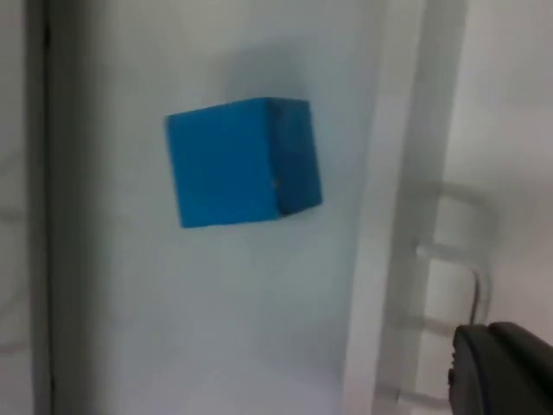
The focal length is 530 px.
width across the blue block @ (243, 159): 7 cm
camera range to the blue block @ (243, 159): 22 cm
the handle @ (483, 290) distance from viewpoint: 22 cm
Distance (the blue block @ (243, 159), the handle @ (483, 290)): 11 cm
